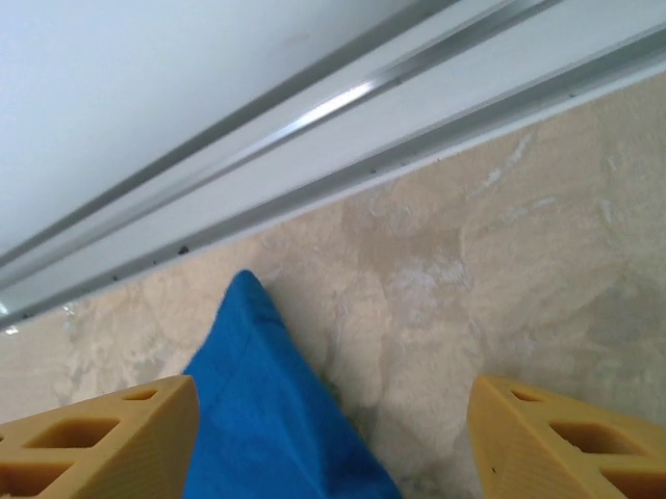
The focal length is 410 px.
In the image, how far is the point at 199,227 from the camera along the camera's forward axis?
17.4cm

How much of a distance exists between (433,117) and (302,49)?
0.105 m

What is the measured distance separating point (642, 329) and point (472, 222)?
0.139 feet

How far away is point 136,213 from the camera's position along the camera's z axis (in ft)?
0.677

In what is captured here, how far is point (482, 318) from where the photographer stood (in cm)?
10.2

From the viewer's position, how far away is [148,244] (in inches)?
7.60

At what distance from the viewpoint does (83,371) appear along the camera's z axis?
0.199 meters

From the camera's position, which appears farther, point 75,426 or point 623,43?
point 623,43

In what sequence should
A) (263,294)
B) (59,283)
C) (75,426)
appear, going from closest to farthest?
(75,426) < (263,294) < (59,283)

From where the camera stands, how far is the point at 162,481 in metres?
0.077

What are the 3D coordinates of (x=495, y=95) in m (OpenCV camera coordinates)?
(0.044, -0.041, 0.109)

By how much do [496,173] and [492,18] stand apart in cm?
4.8

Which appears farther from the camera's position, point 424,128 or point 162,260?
point 162,260

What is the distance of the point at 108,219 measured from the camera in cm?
22.1

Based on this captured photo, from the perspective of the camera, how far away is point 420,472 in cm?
10.5

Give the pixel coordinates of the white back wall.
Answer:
(260, 114)

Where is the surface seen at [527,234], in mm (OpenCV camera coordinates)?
(48, -3, 99)

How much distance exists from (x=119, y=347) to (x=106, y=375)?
15 mm
